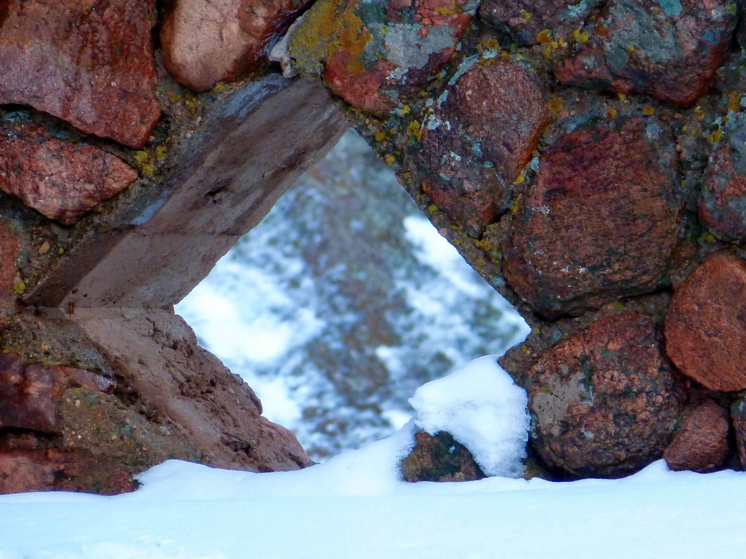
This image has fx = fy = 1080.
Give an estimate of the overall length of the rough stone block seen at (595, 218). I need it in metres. 0.22 metres, roughly.
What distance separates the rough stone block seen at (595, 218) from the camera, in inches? Depth: 42 inches.
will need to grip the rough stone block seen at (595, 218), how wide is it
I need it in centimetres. 16 centimetres, roughly.
